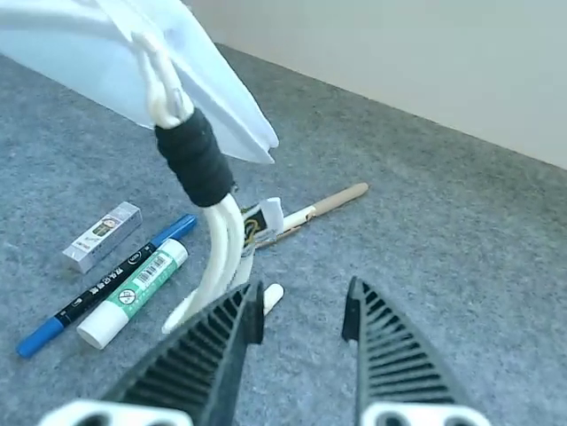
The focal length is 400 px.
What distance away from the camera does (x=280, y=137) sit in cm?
41.8

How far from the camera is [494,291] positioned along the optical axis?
297mm

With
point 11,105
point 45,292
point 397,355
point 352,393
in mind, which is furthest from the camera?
point 11,105

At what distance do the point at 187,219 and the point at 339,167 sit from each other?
0.521 ft

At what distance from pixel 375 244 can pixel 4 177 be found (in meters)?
0.315

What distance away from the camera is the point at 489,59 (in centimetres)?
41.2

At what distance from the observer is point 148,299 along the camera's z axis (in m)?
0.265

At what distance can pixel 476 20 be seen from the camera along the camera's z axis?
0.398 m

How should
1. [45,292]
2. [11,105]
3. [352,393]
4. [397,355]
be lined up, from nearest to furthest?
[397,355], [352,393], [45,292], [11,105]

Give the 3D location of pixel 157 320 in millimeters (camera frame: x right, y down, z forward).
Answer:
(-87, 68, 256)

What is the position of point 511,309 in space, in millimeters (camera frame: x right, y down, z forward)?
(155, 68, 287)

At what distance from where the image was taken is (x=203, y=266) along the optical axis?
0.289 metres

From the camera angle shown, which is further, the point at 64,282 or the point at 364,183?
the point at 364,183

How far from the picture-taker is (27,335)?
24.1 centimetres

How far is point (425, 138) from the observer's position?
1.454 ft

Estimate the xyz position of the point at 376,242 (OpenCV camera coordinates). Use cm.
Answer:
(6.6, 2.4, 32.1)

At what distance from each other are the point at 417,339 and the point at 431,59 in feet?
1.360

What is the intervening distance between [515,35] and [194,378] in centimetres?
43.6

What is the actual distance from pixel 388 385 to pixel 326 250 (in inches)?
8.94

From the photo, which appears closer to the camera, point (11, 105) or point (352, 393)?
point (352, 393)

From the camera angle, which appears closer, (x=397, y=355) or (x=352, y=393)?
(x=397, y=355)

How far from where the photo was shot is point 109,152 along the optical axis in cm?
37.5

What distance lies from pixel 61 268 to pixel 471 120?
1.400 feet
